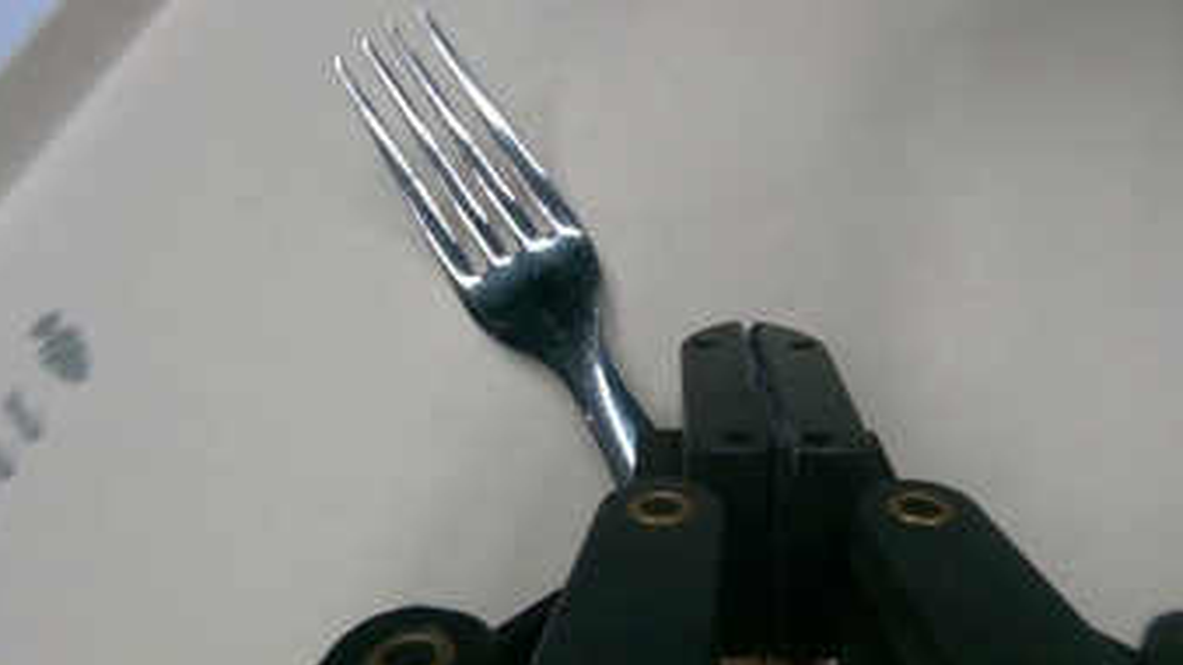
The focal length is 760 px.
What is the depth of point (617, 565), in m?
0.067
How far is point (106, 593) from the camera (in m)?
0.121
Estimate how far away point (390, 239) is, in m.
0.140
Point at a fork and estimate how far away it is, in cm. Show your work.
Pixel: (530, 281)
Endpoints: (457, 286), (570, 210)
Apparent size = √((570 - 457)² + (286 - 210)²) = 136 px
Physical size ≈ 2.4 cm
Distance from the camera = focal length × physical size / apparent size = 760 × 2.4 / 136 = 13.4 cm
